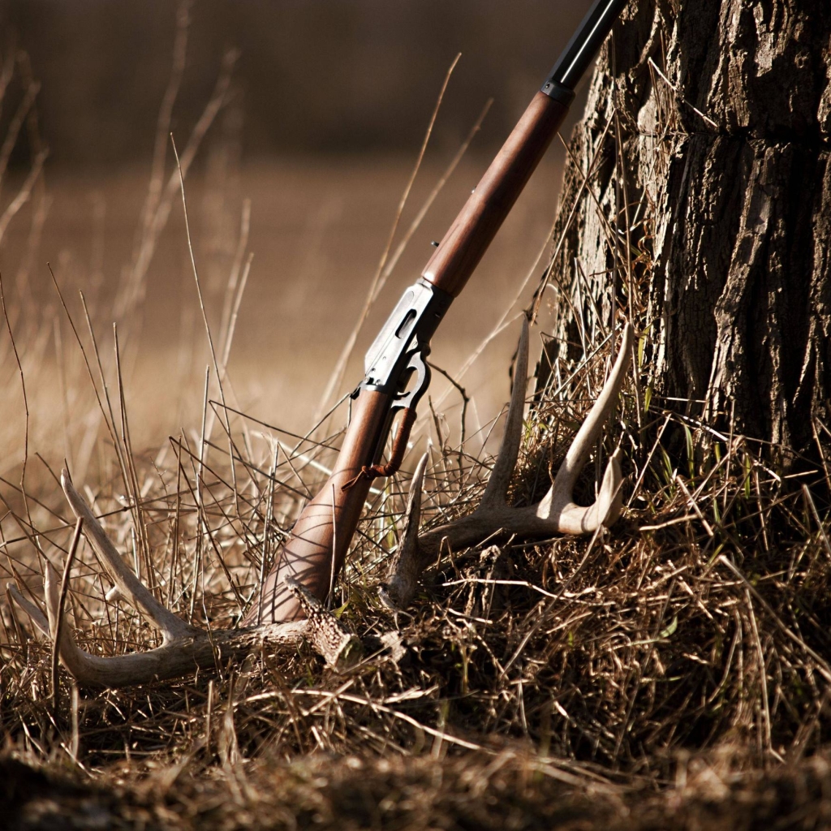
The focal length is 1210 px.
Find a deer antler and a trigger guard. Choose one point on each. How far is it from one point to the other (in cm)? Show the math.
Deer antler: pixel (171, 627), depth ≈ 134.2 cm
Trigger guard: pixel (419, 381), depth ≈ 139.8 cm
Gap across the image ≈ 38.9 cm
Depth gap = 139.8 - 134.2 = 5.6 cm
Straight-line distance = √(gap across the image² + depth gap²) = √(38.9² + 5.6²) = 39.3 cm
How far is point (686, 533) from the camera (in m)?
1.312
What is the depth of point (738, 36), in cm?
132.7
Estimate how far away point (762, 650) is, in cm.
120.7
